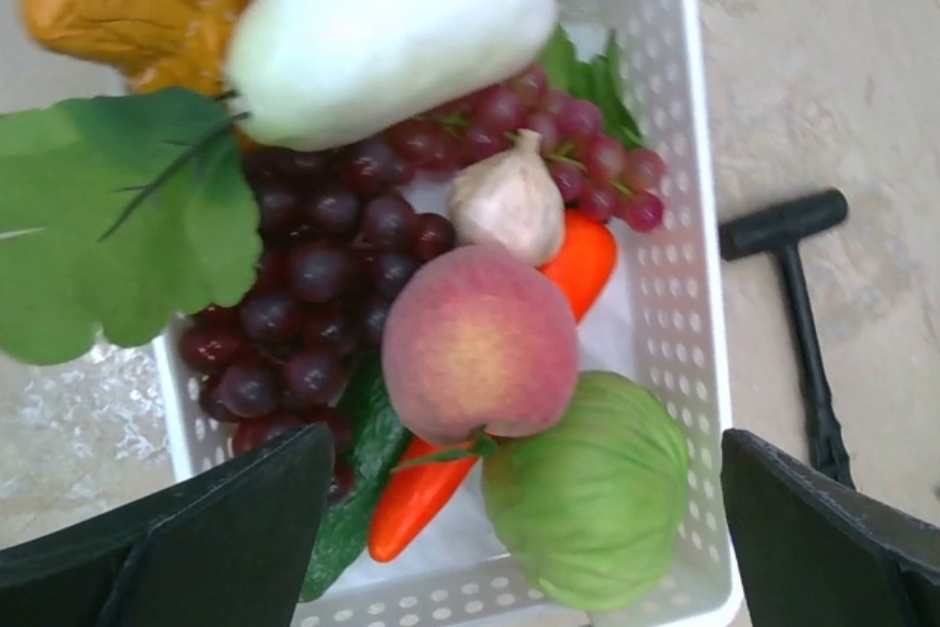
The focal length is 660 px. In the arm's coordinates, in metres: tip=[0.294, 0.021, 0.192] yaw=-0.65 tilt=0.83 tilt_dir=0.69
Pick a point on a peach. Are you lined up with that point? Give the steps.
Peach: pixel (479, 330)
Going straight down, the gripper lands at: (485, 403)
Gap right in the picture: about -0.002 m
Gap up in the picture: about 0.022 m
Picture right, in the arm's axes = (cos(yaw), sin(yaw)) = (cos(-0.65), sin(-0.65)) = (0.796, -0.605)
Picture up, in the arm's axes = (-sin(yaw), cos(yaw)) = (0.605, 0.796)
Move = gap right * picture right + gap up * picture up = -0.002 * (0.796, -0.605) + 0.022 * (0.605, 0.796) = (0.012, 0.019) m
New position = tip + move = (0.294, 0.021) + (0.012, 0.019) = (0.306, 0.040) m
Length of the move = sqrt(0.012^2 + 0.019^2) = 0.022 m
Lined up (within 0.02 m)? 0.022 >= 0.02, so no
